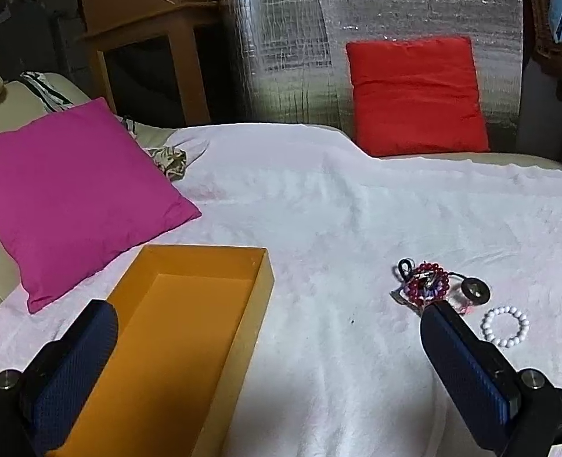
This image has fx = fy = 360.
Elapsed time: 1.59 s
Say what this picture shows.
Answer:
A white-covered surface holds a yellow-orange box, a magenta cushion, a red cushion and a small cluster of beaded jewellery, with two gripper fingers at the bottom edges.
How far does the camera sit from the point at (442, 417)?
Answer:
30.4 centimetres.
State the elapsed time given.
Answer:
The elapsed time is 1.59 s.
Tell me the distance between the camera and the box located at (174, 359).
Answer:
41.2 centimetres.
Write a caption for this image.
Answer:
Beaded jewellery and a yellow-orange box on a white cloth, with bright cushions nearby.
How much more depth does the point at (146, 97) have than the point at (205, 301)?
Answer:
58.7 centimetres.
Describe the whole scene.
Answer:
A white cloth is spread over a soft surface, with a yellow-orange open box on the left and a small pile of beaded items beside a white beaded bracelet on the right. A magenta cushion lies at the left and a red one leans at the back, in front of a shiny silvery sheet and a brown wooden piece of furniture. Two dark gripper fingers reach in from the lower corners.
